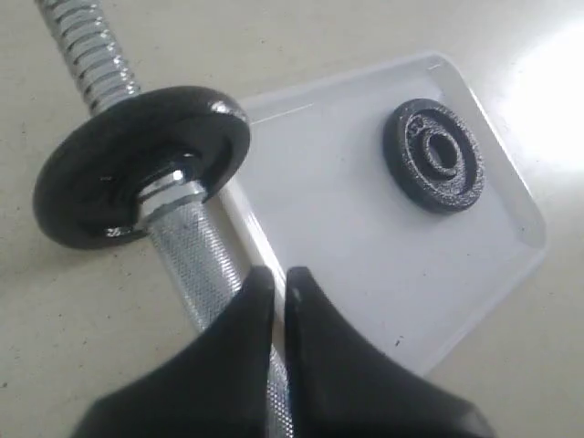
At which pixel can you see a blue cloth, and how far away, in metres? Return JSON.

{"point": null, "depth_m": null}

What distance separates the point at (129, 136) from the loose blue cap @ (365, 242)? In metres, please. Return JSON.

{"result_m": null}

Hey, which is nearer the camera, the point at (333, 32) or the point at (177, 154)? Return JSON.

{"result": "point at (177, 154)"}

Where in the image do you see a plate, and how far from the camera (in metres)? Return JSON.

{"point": [433, 155], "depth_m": 0.334}

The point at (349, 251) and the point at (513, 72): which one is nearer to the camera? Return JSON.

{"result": "point at (349, 251)"}

